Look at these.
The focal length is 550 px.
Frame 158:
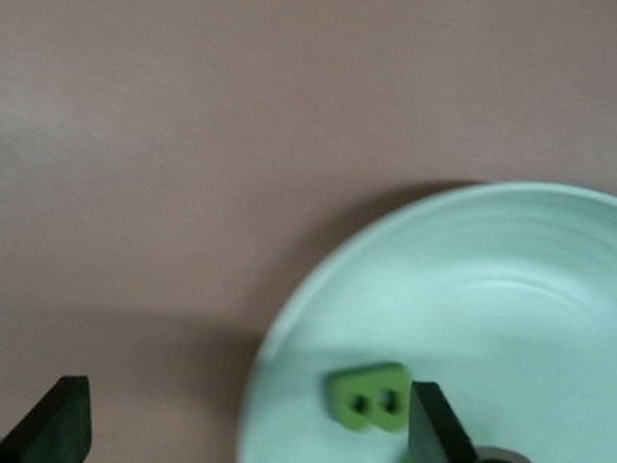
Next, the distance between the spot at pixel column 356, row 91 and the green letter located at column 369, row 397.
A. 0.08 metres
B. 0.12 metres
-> B.
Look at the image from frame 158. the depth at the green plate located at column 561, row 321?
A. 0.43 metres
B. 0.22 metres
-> B.
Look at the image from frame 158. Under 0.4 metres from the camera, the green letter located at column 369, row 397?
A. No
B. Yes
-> B.
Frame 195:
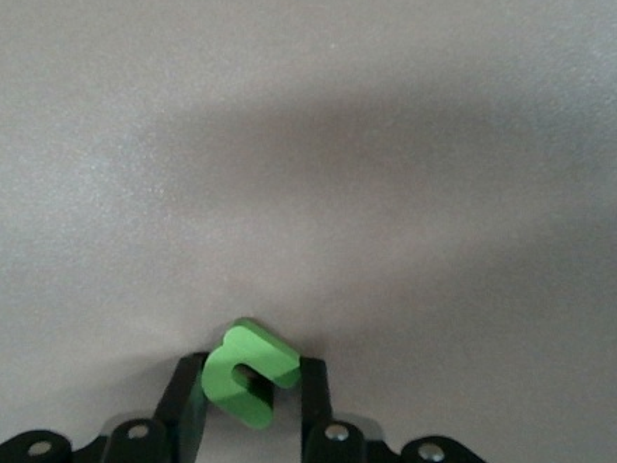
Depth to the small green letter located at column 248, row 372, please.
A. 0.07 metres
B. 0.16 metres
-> B.
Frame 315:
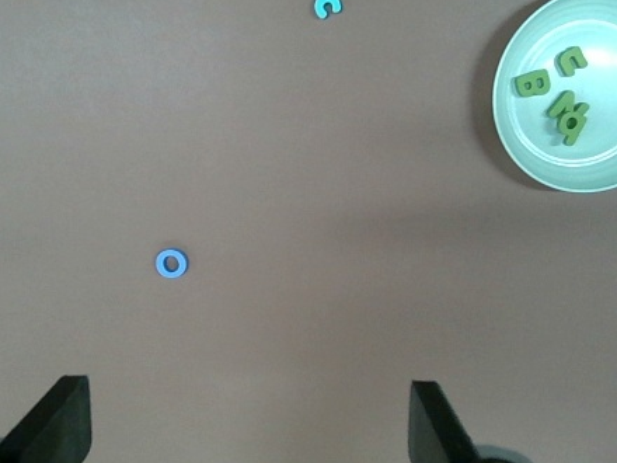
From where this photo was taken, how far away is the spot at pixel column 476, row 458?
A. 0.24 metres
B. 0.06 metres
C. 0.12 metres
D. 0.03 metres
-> C.
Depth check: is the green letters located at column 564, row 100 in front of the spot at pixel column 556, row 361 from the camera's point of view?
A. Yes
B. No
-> A.
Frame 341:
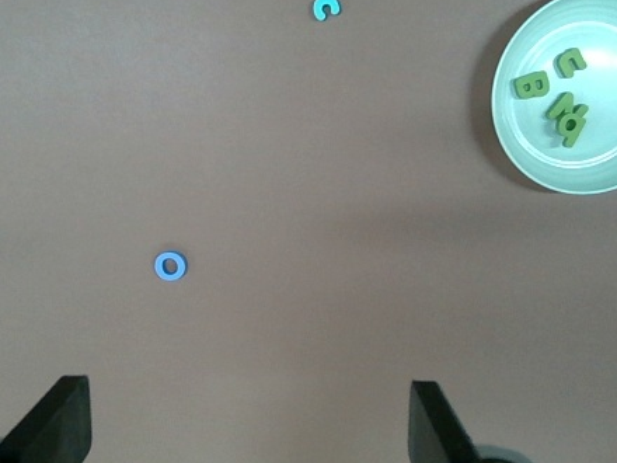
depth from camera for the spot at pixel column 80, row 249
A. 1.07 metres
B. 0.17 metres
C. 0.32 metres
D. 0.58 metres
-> D.
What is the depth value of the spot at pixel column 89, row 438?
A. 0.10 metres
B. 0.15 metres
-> B.
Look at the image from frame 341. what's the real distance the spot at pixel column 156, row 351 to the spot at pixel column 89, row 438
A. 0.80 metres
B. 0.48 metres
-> B.
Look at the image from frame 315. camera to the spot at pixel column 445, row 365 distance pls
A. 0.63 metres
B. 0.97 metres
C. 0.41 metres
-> A.
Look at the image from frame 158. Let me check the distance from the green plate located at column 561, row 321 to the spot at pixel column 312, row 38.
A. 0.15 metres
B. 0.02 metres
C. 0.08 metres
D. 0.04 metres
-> A.
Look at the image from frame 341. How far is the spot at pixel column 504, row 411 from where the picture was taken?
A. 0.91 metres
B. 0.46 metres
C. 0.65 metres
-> C.
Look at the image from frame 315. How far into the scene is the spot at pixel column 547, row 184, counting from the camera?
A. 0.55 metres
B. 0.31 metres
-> A.
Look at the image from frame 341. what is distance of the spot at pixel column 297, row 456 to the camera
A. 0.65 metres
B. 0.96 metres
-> A.
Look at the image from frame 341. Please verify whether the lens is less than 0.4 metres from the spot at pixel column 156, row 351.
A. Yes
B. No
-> B.
